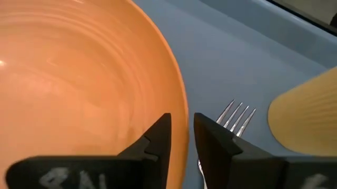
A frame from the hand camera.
In this image, the cup at x=308, y=118 sits on the gripper's right.
Along the gripper's pointing direction, the cup at x=308, y=118 lies ahead of the fingertips by 11 mm.
